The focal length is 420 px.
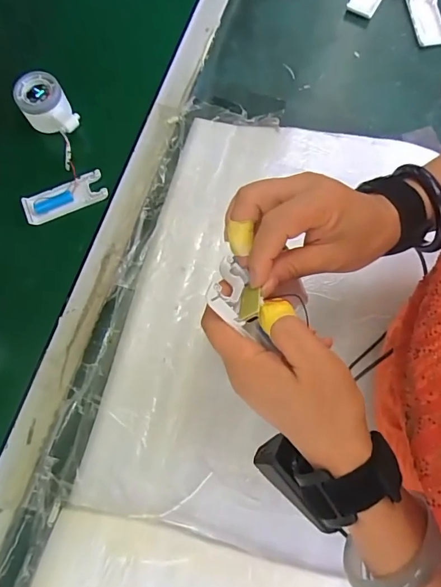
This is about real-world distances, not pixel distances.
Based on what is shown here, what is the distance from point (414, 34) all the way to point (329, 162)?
256 millimetres

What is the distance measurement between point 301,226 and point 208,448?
12.15 inches

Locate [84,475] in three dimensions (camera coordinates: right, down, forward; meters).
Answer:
(-0.147, 0.198, 0.454)

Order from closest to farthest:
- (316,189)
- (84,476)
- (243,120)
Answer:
(316,189) → (84,476) → (243,120)

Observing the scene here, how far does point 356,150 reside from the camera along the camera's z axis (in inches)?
21.30

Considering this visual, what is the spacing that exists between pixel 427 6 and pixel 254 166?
37.2cm

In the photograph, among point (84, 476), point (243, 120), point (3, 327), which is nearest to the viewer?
point (84, 476)

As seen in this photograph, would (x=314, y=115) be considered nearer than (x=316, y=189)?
No

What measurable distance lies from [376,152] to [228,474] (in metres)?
0.433

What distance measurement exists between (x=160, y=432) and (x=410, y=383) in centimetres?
29.3

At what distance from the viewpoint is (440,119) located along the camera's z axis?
0.571 m

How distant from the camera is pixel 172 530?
1.432ft

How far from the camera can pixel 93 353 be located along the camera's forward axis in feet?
1.612

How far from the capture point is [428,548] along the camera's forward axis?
24.5 cm

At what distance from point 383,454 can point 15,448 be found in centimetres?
40.3

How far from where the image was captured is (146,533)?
0.436 meters

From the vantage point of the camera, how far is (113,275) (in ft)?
1.691

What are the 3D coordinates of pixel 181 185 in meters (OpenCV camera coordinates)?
(-0.051, -0.139, 0.538)

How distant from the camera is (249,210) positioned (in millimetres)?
270

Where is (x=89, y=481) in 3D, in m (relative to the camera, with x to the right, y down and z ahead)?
(-0.142, 0.203, 0.452)

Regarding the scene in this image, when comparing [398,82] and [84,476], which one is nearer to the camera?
[84,476]

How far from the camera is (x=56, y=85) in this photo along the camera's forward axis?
21.31 inches

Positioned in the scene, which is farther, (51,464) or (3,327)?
(3,327)
